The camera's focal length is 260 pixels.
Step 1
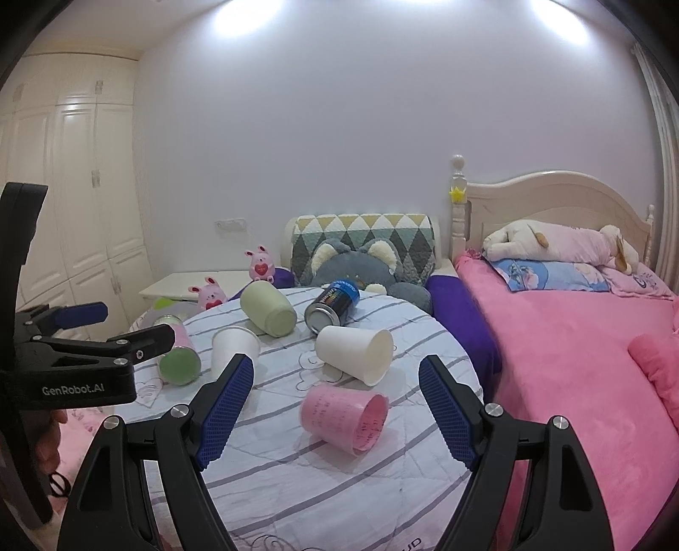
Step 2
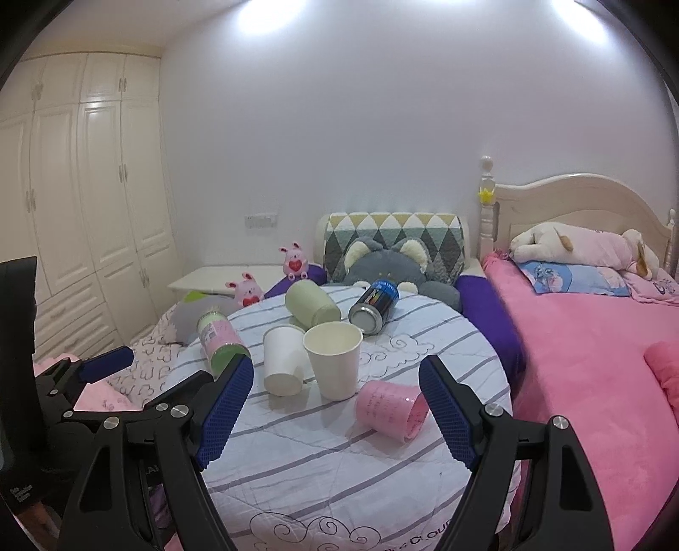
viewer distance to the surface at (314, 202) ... 54.2 inches.
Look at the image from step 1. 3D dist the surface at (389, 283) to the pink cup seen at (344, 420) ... 33.1 inches.
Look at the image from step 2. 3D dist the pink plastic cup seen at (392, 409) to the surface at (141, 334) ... 81.4 inches.
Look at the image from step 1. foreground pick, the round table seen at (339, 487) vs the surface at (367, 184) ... The round table seen at (339, 487).
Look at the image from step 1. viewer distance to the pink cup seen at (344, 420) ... 8.2 inches.
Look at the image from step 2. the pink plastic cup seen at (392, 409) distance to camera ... 9.4 inches.
